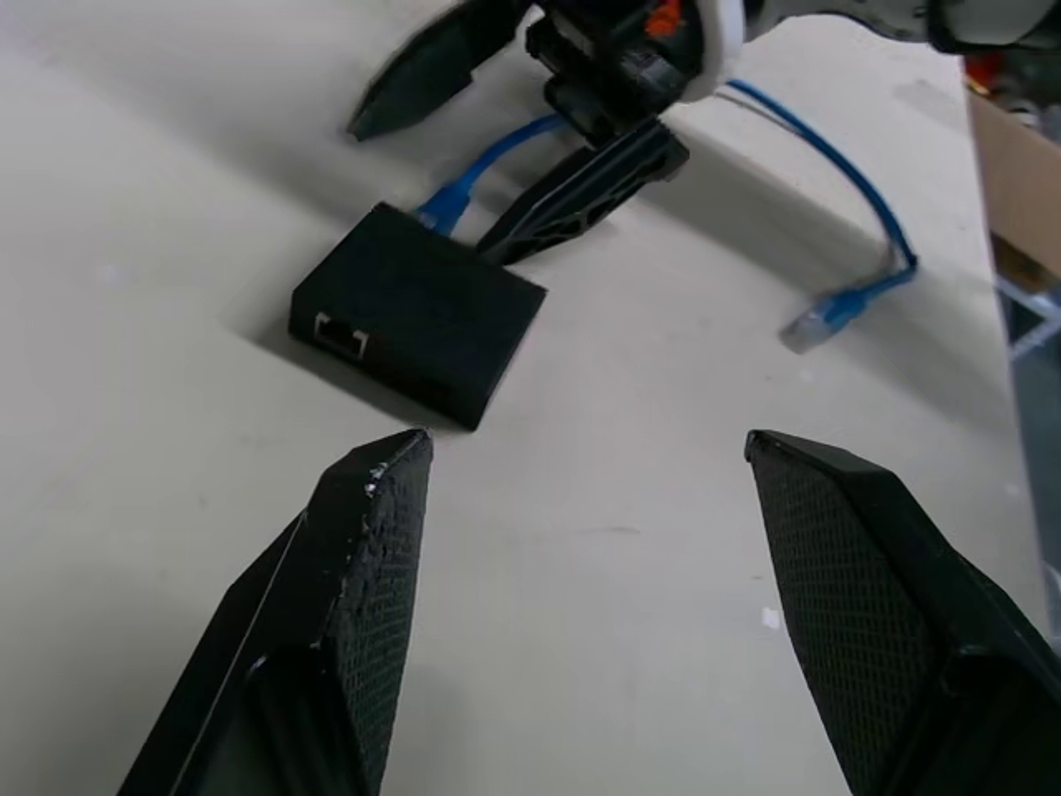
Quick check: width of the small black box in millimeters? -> 54 mm wide.
